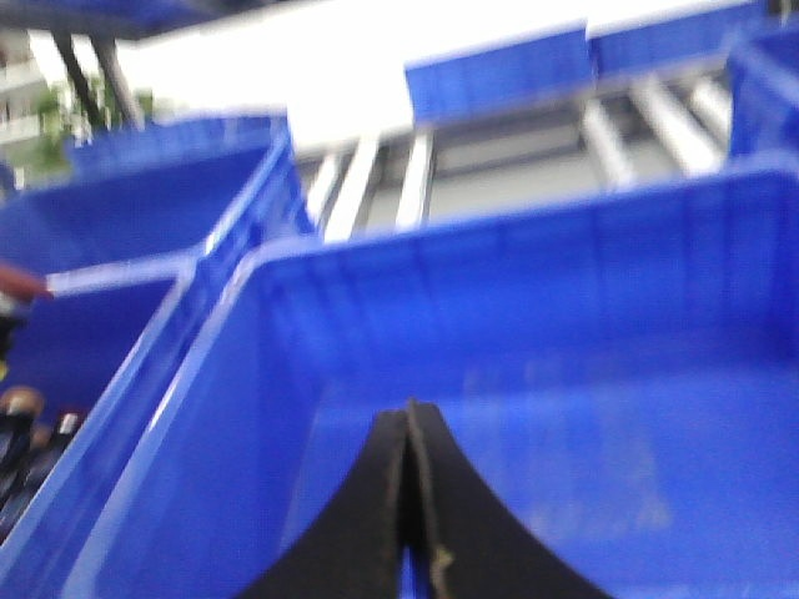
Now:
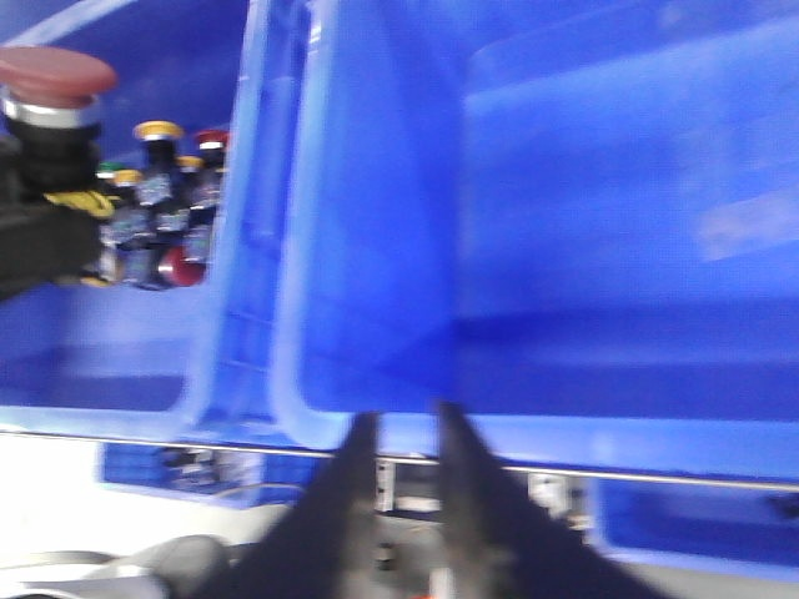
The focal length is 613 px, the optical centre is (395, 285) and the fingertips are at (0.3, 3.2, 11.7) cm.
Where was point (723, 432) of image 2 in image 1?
out of view
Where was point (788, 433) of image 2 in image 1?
out of view
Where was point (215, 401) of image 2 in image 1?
out of view
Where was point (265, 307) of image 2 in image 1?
[79, 533]
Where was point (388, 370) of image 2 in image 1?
out of view
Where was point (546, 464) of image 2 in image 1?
out of view
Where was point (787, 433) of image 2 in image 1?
out of view
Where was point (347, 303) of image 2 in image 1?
[163, 542]
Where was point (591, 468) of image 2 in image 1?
out of view
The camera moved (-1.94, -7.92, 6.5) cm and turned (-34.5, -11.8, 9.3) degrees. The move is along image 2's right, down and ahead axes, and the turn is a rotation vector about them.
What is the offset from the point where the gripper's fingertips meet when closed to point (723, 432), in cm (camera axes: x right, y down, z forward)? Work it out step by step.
Same point in image 1: out of view, so can't triangulate
Depth by eye ≈ 18.7 cm
Right of the camera = (x − centre x) × depth / focal length = (723 − 395) × 18.7 / 613 = 10.0 cm
Down from the camera = (y − centre y) × depth / focal length = (432 − 285) × 18.7 / 613 = 4.5 cm
From the fingertips = (right, down, depth) − fingertips = (10.0, 4.5, 18.7) − (0.3, 3.2, 11.7) = (9.7, 1.3, 7.0) cm
Between the fingers? no
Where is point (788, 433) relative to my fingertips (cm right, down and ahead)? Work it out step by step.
Same point in image 1: out of view, so can't triangulate
Depth by eye ≈ 17.8 cm
Right of the camera = (x − centre x) × depth / focal length = (788 − 395) × 17.8 / 613 = 11.4 cm
Down from the camera = (y − centre y) × depth / focal length = (433 − 285) × 17.8 / 613 = 4.3 cm
From the fingertips = (right, down, depth) − fingertips = (11.4, 4.3, 17.8) − (0.3, 3.2, 11.7) = (11.1, 1.1, 6.1) cm
Between the fingers? no
